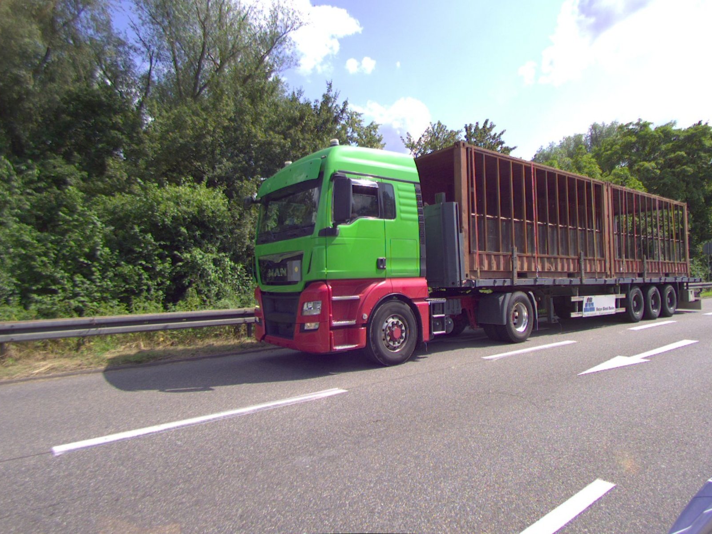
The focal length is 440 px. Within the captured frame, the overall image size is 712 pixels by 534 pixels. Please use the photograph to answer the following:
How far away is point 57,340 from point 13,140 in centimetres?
1736

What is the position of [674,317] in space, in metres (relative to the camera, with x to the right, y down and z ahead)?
(10.09, 1.52, 13.73)

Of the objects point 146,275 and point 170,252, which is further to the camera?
point 170,252

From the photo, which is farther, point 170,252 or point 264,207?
point 170,252

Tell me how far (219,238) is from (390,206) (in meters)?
7.93

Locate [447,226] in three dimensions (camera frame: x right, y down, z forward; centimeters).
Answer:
(173, -74, 822)

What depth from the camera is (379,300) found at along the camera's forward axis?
698cm

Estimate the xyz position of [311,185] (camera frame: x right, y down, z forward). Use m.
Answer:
(-0.72, -1.28, 7.21)

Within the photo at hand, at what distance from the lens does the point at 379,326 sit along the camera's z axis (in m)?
6.94

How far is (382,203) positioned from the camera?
23.5 ft

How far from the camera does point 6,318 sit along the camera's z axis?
26.8 ft

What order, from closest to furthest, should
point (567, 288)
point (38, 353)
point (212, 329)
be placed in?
point (38, 353) → point (212, 329) → point (567, 288)

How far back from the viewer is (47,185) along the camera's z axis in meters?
18.0

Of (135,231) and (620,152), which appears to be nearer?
(135,231)

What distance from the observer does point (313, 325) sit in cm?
673

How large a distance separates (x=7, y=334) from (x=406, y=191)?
6614mm

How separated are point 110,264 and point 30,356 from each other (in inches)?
160

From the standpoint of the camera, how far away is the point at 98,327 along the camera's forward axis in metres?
7.69

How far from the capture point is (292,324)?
737 centimetres

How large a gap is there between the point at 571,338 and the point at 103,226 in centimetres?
1217

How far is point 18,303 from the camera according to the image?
852 cm

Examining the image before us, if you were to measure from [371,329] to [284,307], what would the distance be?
1.65 m

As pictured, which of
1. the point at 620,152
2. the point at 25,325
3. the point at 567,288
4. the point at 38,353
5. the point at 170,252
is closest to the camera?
the point at 25,325
